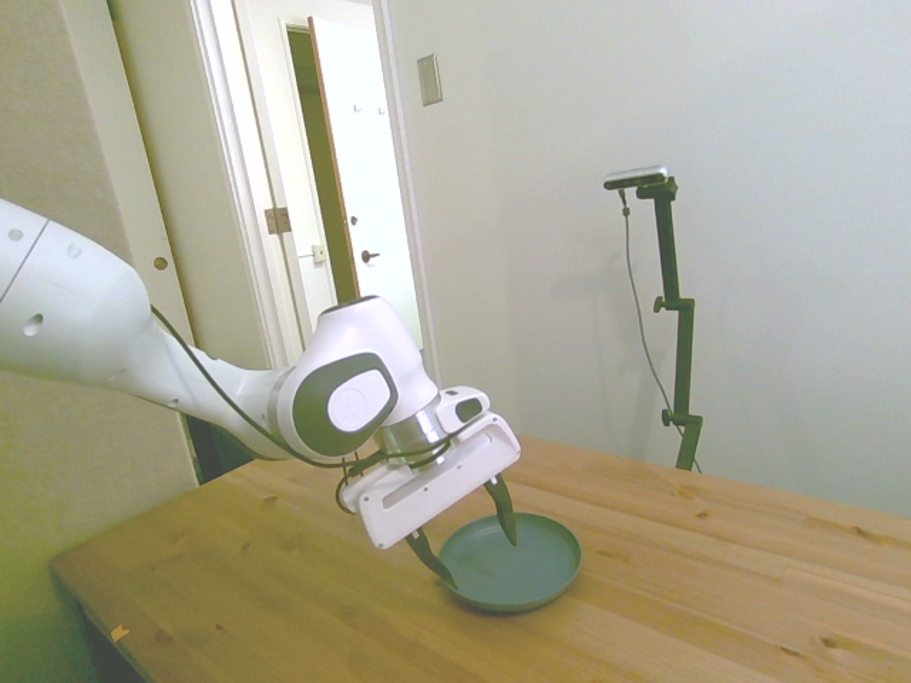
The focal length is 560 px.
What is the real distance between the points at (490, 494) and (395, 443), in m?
0.143
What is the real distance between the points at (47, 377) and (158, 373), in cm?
10.8
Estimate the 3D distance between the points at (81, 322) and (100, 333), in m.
0.015
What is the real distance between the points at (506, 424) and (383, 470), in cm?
14.7
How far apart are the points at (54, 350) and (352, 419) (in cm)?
23.0
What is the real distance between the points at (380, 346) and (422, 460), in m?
0.136
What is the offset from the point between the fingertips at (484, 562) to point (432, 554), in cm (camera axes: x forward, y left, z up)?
-3.8, 6.1, 2.5
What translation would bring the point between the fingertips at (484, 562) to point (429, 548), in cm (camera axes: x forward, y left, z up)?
-4.0, 6.4, 3.2
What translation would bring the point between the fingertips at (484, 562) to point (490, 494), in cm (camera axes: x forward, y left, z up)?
-1.5, -0.6, 8.6
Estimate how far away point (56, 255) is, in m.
0.374
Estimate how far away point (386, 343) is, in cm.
56.4
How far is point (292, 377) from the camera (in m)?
0.519
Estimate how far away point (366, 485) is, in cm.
59.3
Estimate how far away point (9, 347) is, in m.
0.367
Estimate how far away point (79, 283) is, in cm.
37.9
